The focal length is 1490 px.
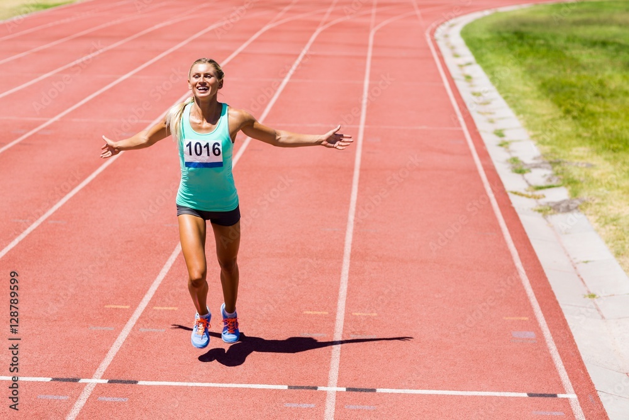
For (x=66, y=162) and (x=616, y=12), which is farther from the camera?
(x=616, y=12)

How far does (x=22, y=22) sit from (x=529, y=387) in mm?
44646

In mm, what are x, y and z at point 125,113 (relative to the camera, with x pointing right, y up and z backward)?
(-3818, 1944, -30187)

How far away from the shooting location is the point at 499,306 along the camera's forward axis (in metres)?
14.6

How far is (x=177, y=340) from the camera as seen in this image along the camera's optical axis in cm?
1298

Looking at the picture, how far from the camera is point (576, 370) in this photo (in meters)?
12.5

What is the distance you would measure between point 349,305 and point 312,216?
4.89 m

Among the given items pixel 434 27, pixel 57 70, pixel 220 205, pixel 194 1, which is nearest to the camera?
pixel 220 205

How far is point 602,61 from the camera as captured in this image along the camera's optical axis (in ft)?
136

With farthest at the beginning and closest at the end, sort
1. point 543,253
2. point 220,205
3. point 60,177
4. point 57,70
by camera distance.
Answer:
point 57,70 → point 60,177 → point 543,253 → point 220,205

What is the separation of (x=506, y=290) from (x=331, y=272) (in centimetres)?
189

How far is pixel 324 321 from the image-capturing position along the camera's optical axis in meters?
13.8

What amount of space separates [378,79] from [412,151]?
12.2 metres

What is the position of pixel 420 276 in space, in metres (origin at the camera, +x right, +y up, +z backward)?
(1.13, -0.71, -15.95)

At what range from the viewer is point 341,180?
72.7ft

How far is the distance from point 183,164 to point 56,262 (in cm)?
528

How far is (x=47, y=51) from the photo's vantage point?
4322 cm

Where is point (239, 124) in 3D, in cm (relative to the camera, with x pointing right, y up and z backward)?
(-57, 64, -1129)

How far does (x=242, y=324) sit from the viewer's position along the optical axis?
13.6 m

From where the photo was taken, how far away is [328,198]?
20.7m

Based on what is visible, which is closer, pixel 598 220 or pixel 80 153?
pixel 598 220

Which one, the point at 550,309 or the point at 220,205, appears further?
the point at 550,309

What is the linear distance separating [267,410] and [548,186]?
476 inches
